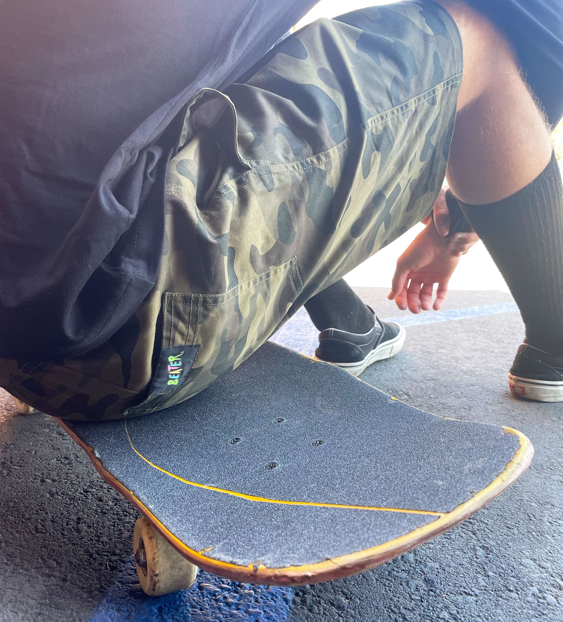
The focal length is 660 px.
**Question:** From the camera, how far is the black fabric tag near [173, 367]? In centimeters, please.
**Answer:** Approximately 49.3 centimeters.

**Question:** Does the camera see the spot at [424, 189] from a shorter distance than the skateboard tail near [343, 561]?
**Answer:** no

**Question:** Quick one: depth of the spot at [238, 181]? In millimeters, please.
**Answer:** About 482 millimeters from the camera.

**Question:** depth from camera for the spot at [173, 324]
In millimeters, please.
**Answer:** The spot at [173, 324] sits about 478 millimeters away.

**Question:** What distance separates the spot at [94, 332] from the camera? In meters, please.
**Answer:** Depth: 0.453 meters.

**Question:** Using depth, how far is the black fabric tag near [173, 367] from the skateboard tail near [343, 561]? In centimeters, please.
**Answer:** Around 18.4 centimeters.

